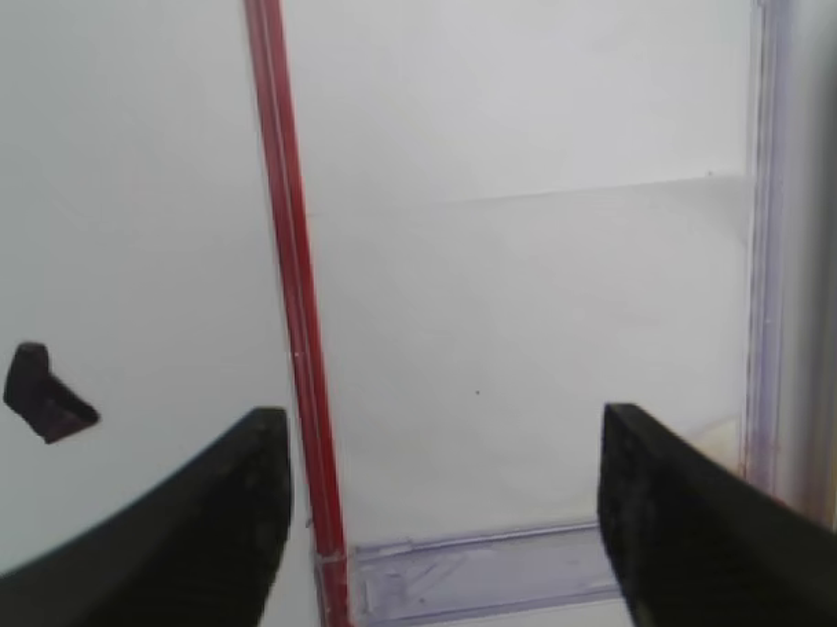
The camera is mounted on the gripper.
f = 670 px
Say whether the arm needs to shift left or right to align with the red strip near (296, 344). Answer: Left.
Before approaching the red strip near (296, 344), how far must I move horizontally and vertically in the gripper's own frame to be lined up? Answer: Left 5.1 cm, then down 3.1 cm.
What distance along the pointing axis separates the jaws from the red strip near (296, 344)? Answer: Around 11.1 cm.
